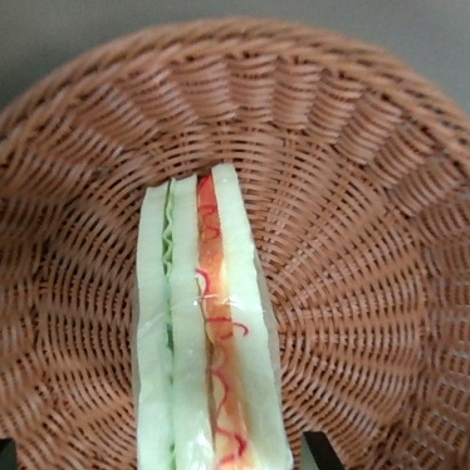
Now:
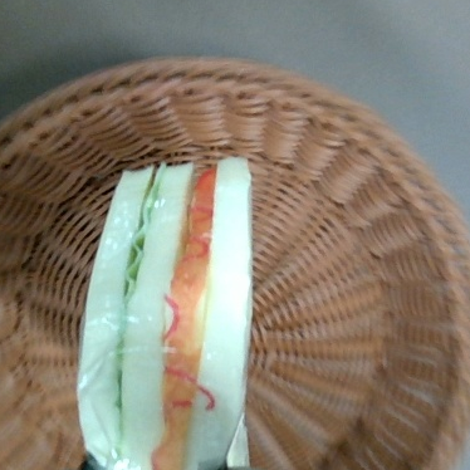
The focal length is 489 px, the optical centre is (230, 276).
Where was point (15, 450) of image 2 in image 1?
out of view
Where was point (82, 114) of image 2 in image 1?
[78, 99]
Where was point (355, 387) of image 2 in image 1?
[402, 361]
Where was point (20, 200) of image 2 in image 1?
[23, 203]
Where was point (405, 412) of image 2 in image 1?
[462, 379]
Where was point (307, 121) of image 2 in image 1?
[321, 73]
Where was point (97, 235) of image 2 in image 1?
[108, 234]
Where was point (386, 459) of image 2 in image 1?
[448, 432]
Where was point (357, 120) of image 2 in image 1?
[374, 63]
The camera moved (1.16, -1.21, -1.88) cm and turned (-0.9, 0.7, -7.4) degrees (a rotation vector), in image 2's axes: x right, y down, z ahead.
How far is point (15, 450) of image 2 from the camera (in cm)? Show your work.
Same point in image 1: out of view, so can't triangulate
Depth: about 28.5 cm
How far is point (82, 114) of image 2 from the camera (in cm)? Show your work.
Same point in image 1: (78, 99)
Lens distortion: small
With the camera's turn undone = (78, 99) rotated by (0.9, -0.7, 7.4) degrees = (95, 71)
Disparity in y = 71 - 114 = -43 px
Pixels from centre = 71 - 276 = -205 px
Depth = (focal length * move down - pixels from centre * move ahead) / disparity = (489 * (-1.21) - (-205) * (-1.88)) / (-43) = (-591.69 - 385.4) / (-43) = -977.09 / (-43) = 22.7 cm
